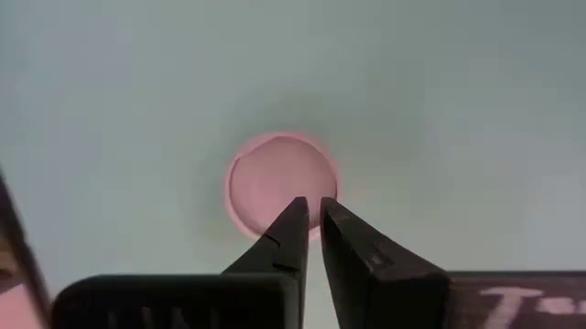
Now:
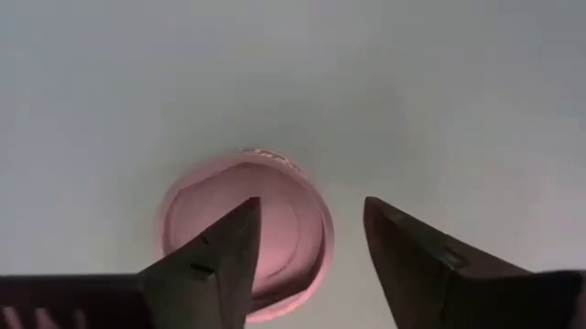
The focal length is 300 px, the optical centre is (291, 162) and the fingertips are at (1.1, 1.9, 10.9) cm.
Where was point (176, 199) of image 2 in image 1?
[234, 167]
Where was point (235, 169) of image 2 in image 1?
[274, 140]
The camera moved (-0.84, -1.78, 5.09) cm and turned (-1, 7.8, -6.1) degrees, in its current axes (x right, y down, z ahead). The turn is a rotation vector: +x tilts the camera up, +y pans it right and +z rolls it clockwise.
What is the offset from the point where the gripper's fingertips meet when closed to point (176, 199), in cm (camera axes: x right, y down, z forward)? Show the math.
Same point in image 1: (234, 167)
Lens distortion: small
Without the rotation = (234, 167) rotated by (1, -7.8, 6.1) degrees = (190, 153)
Parallax in y = 153 - 199 = -46 px
Pixels from centre = 153 - 162 = -9 px
Depth = (focal length * move down - pixels from centre * move ahead) / parallax = (300 * (-1.78) - (-9) * 5.09) / (-46) = (-534 - (-45.81)) / (-46) = -488.19 / (-46) = 10.6 cm
Right of the camera = (x - centre x) * depth / focal length = (176 - 291) * 10.6 / 300 = -4.1 cm
Down from the camera = (y - centre y) * depth / focal length = (199 - 162) * 10.6 / 300 = 1.3 cm
From the fingertips = (right, down, depth) - fingertips = (-4.1, 1.3, 10.6) - (1.1, 1.9, 10.9) = (-5.2, -0.6, -0.3) cm
Would the fingertips close on that exact spot? no
